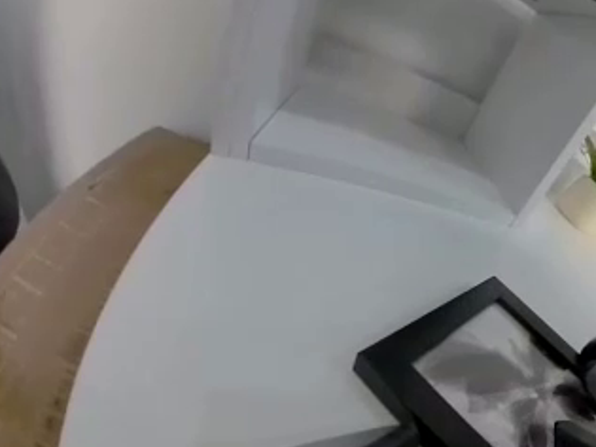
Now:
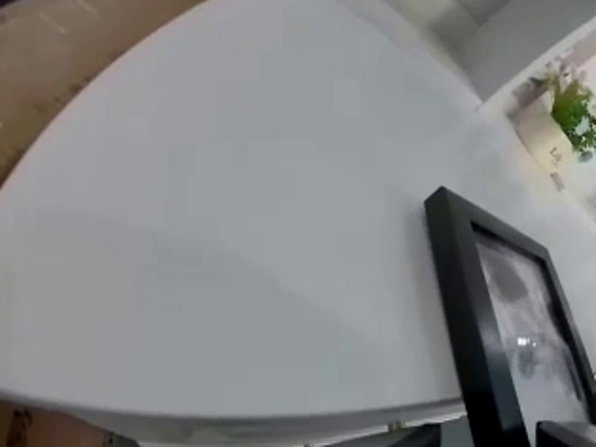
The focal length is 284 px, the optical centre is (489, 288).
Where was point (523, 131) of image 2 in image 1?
[565, 207]
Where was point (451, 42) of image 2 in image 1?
[450, 134]
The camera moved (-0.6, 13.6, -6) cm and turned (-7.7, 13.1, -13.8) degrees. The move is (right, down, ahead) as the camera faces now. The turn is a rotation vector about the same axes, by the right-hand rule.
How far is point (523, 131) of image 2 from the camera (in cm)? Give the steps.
In image 1: (565, 207)
Lens distortion: too large to triangulate
Estimated depth ≈ 54.0 cm
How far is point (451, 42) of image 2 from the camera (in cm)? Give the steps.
In image 1: (450, 134)
Lens distortion: too large to triangulate
Estimated depth ≈ 43.0 cm
